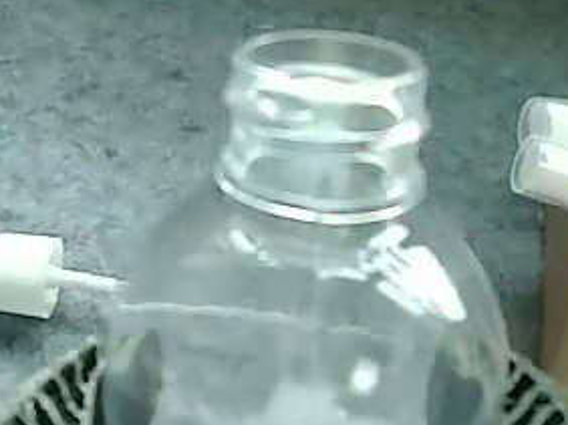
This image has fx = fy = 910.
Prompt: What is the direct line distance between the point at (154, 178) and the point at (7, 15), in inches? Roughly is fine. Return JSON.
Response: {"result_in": 4}

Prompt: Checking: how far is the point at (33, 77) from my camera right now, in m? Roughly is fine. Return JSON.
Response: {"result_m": 0.33}

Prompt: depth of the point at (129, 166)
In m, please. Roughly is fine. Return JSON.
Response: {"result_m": 0.31}

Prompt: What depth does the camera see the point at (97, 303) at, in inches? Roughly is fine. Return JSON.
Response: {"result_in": 11}

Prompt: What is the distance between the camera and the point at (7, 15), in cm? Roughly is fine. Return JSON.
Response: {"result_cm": 34}

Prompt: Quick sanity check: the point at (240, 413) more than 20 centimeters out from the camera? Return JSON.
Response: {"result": false}

